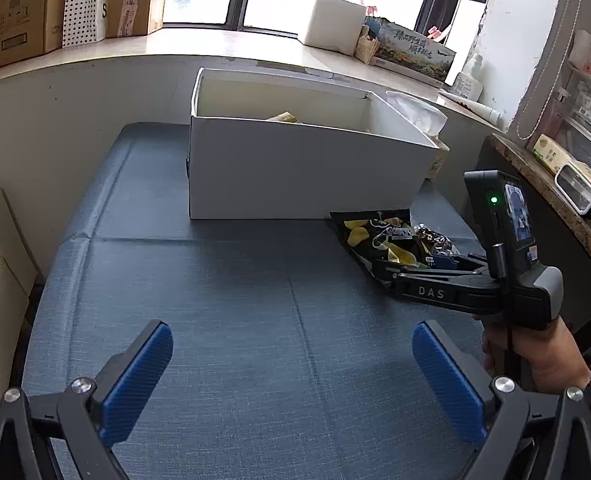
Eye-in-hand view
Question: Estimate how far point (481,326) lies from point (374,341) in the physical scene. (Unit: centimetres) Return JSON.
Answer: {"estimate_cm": 15.7}

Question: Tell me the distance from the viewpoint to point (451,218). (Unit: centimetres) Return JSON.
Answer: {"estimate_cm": 44.4}

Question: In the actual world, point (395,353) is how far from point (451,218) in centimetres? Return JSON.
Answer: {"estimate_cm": 29.9}

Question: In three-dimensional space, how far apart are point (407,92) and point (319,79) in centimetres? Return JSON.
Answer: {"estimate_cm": 19.7}

